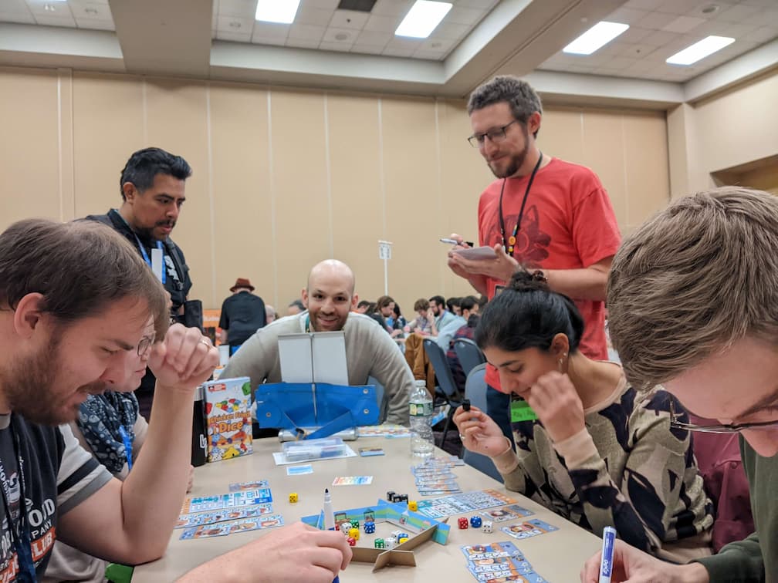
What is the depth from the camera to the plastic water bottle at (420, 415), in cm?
210.4
